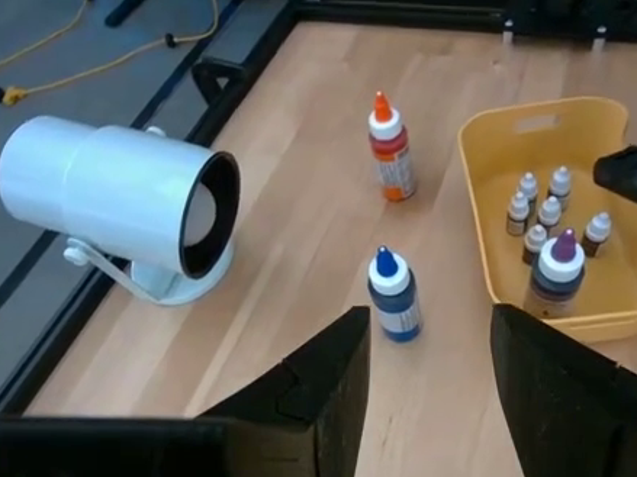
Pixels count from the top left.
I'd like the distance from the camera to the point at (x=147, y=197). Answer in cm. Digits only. 35.5
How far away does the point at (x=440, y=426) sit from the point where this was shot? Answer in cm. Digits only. 34.1
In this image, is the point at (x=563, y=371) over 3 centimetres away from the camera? Yes.
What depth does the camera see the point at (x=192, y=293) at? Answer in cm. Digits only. 46.5
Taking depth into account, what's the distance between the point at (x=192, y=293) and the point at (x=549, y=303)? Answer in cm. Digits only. 32.0
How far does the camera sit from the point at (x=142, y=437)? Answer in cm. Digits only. 3.6
